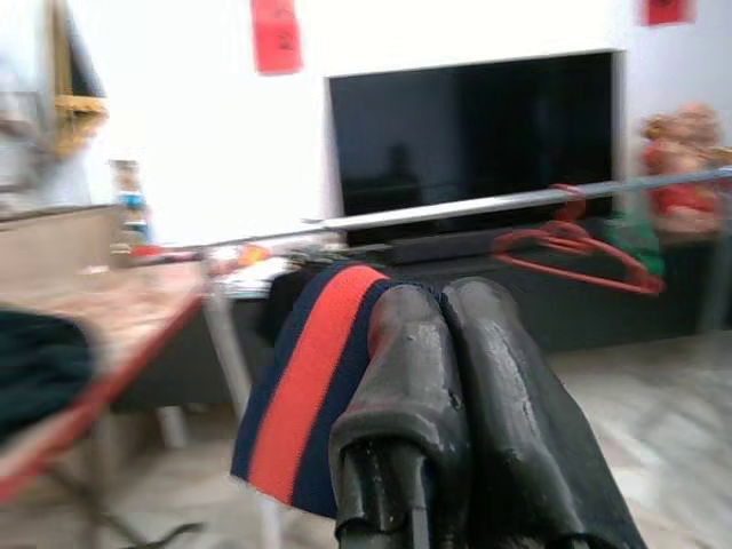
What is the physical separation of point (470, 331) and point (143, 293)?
1.018 meters

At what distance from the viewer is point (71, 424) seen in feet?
1.588

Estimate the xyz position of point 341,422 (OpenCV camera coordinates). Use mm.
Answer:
(-4, 22, 68)

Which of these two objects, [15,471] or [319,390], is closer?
[319,390]

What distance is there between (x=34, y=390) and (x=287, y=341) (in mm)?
488

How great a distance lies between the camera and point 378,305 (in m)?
0.097

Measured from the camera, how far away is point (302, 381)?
0.108m

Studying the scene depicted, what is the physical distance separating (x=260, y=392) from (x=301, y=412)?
1.4 centimetres

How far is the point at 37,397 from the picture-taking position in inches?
18.37

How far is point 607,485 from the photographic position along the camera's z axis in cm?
6.6

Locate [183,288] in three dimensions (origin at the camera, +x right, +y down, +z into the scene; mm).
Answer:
(-384, 41, 963)

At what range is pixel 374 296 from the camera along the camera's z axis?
0.112 meters

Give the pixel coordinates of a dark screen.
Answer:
(480,136)

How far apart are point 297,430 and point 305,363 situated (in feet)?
0.050

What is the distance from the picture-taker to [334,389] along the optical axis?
0.104 metres

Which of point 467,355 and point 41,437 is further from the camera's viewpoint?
point 41,437

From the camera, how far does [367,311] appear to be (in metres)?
0.112

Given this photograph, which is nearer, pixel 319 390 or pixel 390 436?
pixel 390 436
